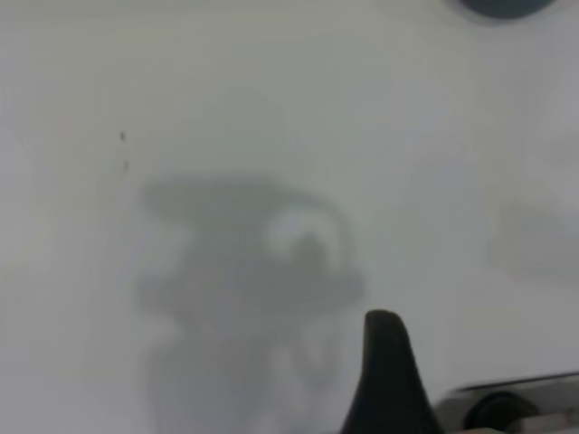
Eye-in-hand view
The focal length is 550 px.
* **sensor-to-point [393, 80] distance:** 43.4cm.
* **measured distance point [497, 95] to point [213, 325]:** 28.5cm.
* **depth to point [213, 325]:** 42.7cm.
